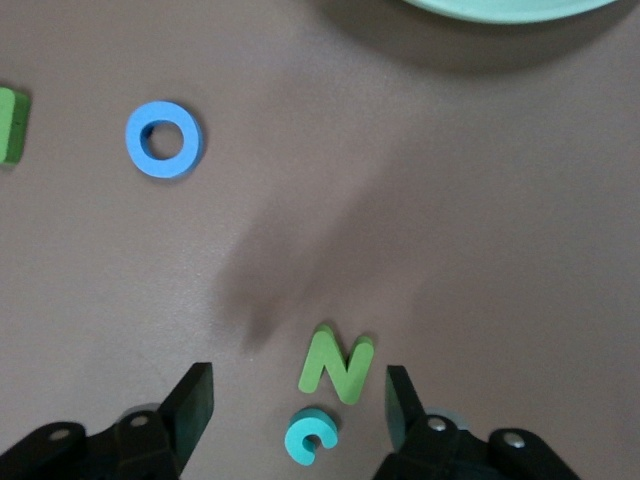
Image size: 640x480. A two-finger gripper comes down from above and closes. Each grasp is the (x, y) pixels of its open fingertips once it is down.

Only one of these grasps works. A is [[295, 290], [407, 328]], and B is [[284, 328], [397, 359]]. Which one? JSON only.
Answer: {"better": "B", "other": "misses"}

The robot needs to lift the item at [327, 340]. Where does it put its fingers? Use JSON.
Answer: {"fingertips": [[283, 349], [387, 375]]}

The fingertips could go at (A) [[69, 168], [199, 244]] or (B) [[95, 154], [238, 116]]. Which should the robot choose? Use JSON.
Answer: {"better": "B", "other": "misses"}

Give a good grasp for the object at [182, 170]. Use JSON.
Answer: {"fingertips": [[151, 200], [184, 81]]}

